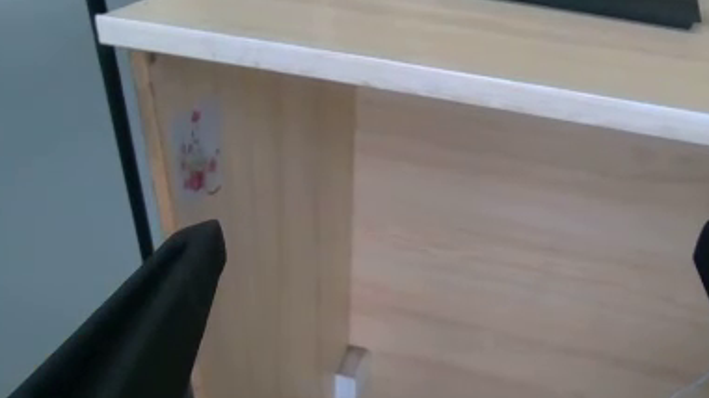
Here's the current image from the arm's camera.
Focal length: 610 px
Input: Range to the surface at (287, 382)?
Output: around 847mm
Input: Farther one, the surface at (531, 227) or the surface at (267, 209)?
Output: the surface at (531, 227)
Input: I'm checking: the surface at (40, 159) further than 3800mm from the camera? True or false?
Output: false
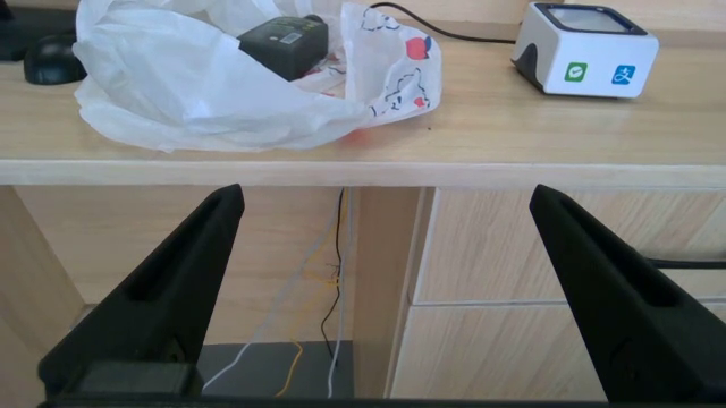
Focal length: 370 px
Input: Range to the surface at (250, 365)?
Output: around 1027mm
Input: Farther one, the surface at (452, 336) or the surface at (593, 142)?
Output: the surface at (452, 336)
Input: I'm checking: the surface at (644, 128) further than 450mm from the camera? True or false?
Output: false
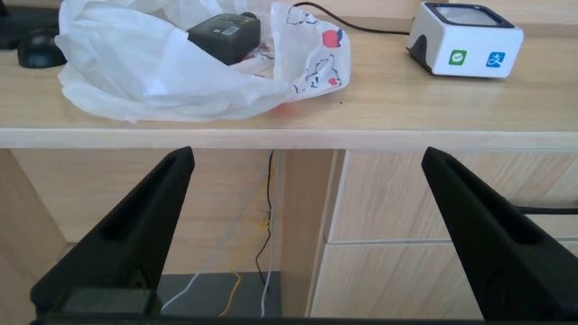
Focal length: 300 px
Input: Range to the surface at (237, 246)?
Output: around 1009mm
Input: Farther one, the surface at (264, 128) or the surface at (22, 306)?
Output: the surface at (22, 306)
Input: I'm checking: the surface at (336, 180) further than 700mm from the camera? True or false?
Output: false
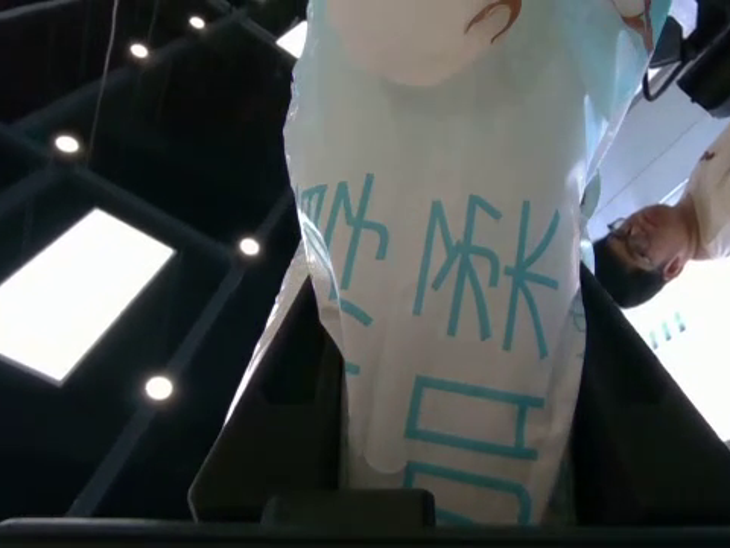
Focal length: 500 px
Input: Range to the surface at (452, 404)?
Output: around 77mm
Input: Farther one, the surface at (709, 55) or the surface at (85, 344)?
Output: the surface at (85, 344)
Input: I'm checking: the surface at (297, 423) further than 40mm from the camera? True or false?
Output: true
